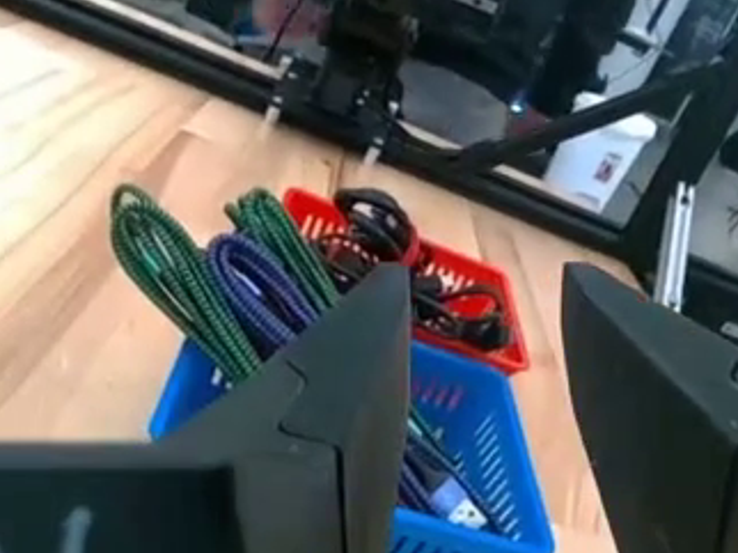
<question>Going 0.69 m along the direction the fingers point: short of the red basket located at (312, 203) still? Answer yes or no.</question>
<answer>no</answer>
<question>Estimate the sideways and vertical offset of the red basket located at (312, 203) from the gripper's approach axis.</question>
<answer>0.080 m to the left / 0.121 m down</answer>
